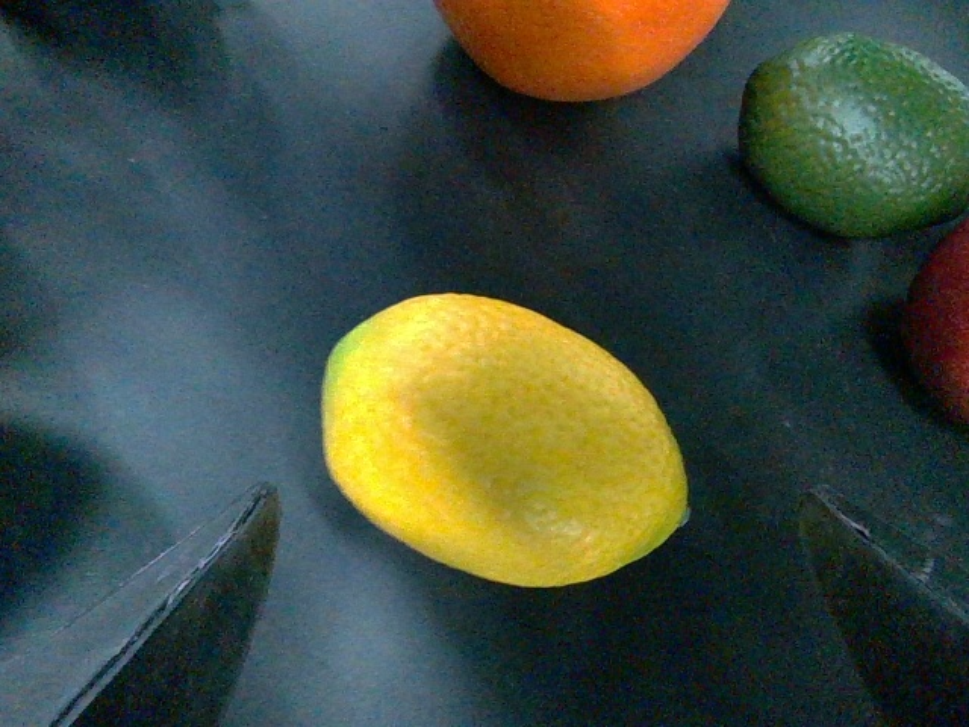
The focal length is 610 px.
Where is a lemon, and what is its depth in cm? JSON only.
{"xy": [500, 439], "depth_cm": 11.3}
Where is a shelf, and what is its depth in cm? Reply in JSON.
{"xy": [183, 227], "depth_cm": 17.5}
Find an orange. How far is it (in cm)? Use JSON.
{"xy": [583, 37], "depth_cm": 16.7}
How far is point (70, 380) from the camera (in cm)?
15.2
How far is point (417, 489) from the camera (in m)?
0.11
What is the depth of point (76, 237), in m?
0.17
